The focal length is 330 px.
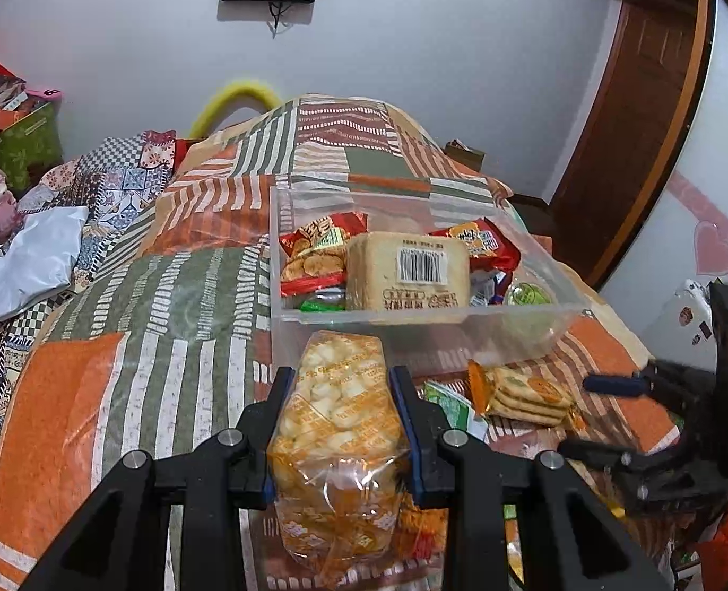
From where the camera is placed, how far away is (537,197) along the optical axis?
2189 mm

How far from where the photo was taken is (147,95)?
40.74 inches

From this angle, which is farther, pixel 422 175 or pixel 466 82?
pixel 466 82

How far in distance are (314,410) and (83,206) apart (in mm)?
891

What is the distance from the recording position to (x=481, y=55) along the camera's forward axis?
4.311ft

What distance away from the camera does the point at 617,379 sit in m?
0.188

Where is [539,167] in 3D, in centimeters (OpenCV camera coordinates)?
(127.5, -91.3, 197.7)

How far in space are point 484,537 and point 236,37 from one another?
160.5 centimetres

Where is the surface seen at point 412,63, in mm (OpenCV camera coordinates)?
(254, -1137, 1302)

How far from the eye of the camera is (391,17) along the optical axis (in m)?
1.097

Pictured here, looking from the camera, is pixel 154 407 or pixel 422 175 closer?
pixel 154 407

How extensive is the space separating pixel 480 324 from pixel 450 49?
5.551 feet

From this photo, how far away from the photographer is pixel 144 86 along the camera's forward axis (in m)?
0.999

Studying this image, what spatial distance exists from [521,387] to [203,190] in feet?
1.473

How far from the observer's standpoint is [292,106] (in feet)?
2.007

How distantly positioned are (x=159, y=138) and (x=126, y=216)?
0.877 feet

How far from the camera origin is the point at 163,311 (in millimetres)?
224

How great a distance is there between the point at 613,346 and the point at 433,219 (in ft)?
0.973

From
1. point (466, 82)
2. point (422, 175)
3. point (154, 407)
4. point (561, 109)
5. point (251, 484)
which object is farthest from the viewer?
point (561, 109)

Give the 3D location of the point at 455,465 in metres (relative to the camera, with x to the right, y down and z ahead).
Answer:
(0.023, 0.042, 0.071)

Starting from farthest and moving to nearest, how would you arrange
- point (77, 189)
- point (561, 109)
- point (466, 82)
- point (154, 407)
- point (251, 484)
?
point (561, 109)
point (466, 82)
point (77, 189)
point (154, 407)
point (251, 484)

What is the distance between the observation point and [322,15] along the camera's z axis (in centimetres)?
102.9

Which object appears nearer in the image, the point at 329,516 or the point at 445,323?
the point at 329,516
